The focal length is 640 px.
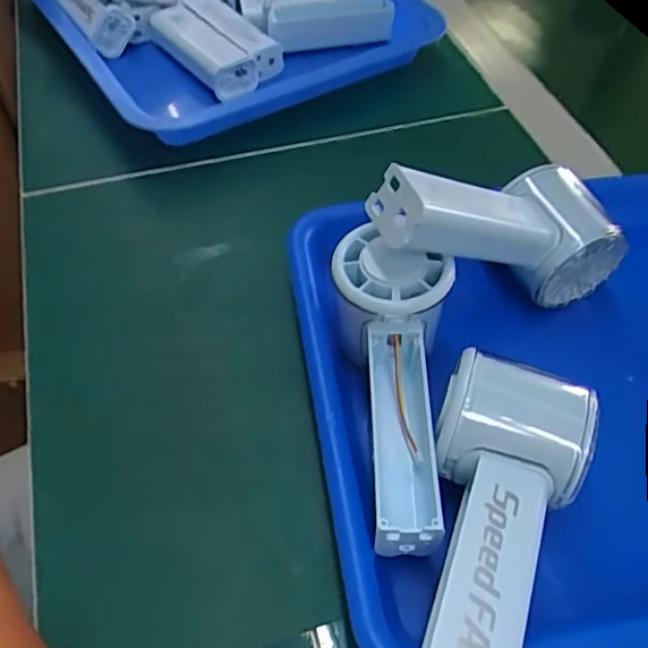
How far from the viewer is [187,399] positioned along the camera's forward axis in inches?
12.99

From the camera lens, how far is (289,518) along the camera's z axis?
0.288 meters

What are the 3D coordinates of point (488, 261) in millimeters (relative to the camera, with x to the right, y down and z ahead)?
(82, -31, 317)

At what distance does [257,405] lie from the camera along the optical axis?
33.0 cm

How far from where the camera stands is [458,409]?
0.863ft

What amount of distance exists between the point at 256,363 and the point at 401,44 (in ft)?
0.984

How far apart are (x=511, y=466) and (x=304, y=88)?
31.0 centimetres

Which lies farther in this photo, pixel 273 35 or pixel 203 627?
pixel 273 35

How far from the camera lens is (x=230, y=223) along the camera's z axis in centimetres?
40.4

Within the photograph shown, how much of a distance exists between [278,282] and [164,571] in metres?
0.169

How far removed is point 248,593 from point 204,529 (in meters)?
0.035

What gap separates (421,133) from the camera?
1.564 ft

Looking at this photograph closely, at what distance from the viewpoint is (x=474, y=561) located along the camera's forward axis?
0.229m

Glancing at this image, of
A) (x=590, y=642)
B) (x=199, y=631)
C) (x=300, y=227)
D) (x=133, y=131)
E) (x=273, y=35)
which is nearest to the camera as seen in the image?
(x=590, y=642)

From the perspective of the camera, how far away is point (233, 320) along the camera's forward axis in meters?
0.359

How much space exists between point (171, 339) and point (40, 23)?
1.072ft

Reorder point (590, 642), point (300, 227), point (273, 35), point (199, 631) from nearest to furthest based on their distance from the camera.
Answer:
point (590, 642)
point (199, 631)
point (300, 227)
point (273, 35)

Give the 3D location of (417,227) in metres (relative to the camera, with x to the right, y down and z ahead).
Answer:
(0.039, -0.041, 0.267)

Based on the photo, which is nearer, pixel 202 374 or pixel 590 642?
pixel 590 642

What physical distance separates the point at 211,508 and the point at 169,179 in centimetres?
23.6

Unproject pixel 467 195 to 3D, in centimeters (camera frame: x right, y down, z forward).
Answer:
(6.9, -6.2, 30.6)

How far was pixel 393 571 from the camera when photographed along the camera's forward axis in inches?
10.24

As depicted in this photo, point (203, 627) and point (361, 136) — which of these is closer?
point (203, 627)
